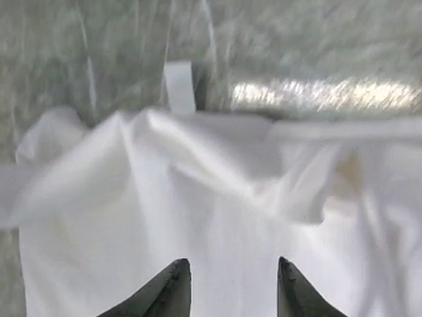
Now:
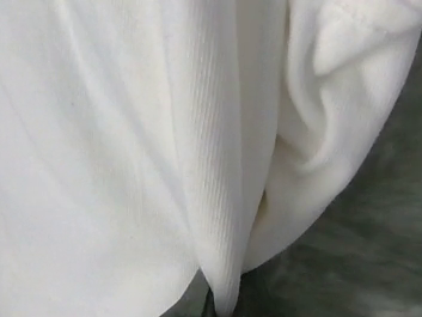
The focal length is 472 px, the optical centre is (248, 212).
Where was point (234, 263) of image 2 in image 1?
moved
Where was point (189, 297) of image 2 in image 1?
on the gripper
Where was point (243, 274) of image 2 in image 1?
on the gripper
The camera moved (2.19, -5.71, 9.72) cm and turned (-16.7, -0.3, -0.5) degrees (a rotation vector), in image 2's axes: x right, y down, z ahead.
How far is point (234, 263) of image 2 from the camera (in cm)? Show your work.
Same point in image 1: it moved, so can't triangulate
Depth by eye ≈ 12.6 cm
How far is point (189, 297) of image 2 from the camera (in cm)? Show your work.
Same point in image 1: it moves with the camera, so can't triangulate
Depth by eye ≈ 10.8 cm
